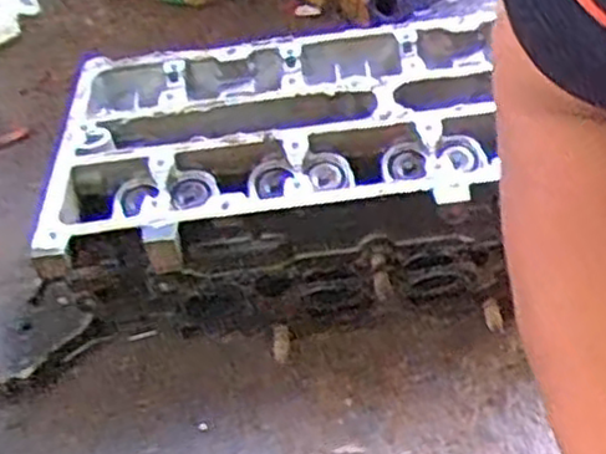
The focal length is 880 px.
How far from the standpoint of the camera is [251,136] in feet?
1.896

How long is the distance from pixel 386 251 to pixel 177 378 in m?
0.162

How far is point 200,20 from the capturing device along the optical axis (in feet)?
3.327

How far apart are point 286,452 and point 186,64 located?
0.298 metres

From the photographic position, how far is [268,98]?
617 millimetres

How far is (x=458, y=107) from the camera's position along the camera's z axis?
22.46 inches

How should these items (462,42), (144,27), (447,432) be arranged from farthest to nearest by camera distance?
(144,27) → (462,42) → (447,432)

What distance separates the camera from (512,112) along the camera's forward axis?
0.323m

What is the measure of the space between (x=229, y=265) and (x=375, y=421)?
135 mm

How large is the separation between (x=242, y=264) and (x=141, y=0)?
0.532 meters

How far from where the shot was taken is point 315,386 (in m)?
0.572

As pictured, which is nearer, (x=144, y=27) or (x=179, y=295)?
(x=179, y=295)

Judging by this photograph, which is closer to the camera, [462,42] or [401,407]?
[401,407]

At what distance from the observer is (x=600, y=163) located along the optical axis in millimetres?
292

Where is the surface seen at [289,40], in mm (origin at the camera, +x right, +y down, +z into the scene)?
(-10, -139, 658)

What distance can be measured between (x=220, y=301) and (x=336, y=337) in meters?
0.080

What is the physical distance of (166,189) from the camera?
57.1 cm

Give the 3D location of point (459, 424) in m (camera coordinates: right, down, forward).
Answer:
(0.096, 0.121, 0.536)

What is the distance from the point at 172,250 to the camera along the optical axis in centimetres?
52.2

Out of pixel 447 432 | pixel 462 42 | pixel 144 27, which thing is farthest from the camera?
pixel 144 27

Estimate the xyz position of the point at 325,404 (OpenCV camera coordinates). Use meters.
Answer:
(0.014, 0.112, 0.561)

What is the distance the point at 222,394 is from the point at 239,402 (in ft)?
0.042
